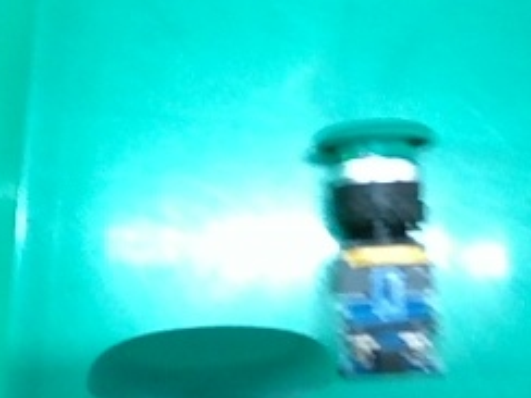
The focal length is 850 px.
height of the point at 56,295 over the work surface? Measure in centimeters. 0.0 centimeters
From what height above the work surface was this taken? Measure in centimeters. 28.2 centimeters
